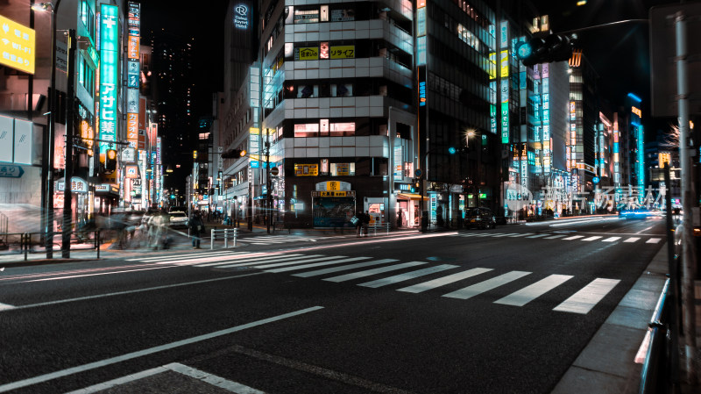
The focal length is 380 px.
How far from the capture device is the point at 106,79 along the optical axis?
35188 mm

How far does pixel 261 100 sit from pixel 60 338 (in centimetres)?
4987

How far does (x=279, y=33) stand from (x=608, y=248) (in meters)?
38.6

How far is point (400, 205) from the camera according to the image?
1652 inches

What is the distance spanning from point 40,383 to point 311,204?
115ft

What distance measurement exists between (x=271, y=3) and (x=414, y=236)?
38.7 metres

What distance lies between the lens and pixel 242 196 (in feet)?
197

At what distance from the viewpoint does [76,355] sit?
4383mm

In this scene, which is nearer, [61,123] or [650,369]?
[650,369]

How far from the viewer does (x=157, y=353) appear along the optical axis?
14.8 ft

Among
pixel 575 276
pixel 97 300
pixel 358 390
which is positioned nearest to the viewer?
pixel 358 390

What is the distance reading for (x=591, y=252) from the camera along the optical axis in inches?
627

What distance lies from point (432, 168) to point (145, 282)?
130ft

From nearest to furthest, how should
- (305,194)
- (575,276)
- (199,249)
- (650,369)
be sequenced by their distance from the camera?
(650,369) → (575,276) → (199,249) → (305,194)

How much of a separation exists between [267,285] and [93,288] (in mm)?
3828

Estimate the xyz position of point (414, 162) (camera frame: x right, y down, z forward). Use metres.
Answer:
(7.35, -3.90, 42.88)

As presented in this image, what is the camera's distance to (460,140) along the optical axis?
164ft

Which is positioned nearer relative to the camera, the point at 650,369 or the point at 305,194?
the point at 650,369

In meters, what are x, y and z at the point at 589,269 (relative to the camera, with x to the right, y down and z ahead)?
(7.22, 2.20, 11.36)

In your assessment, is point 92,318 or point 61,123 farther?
point 61,123

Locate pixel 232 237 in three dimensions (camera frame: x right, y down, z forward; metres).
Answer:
(-8.59, 2.94, 27.36)

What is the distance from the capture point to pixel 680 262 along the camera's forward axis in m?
10.1

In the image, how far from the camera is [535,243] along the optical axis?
19.8 meters
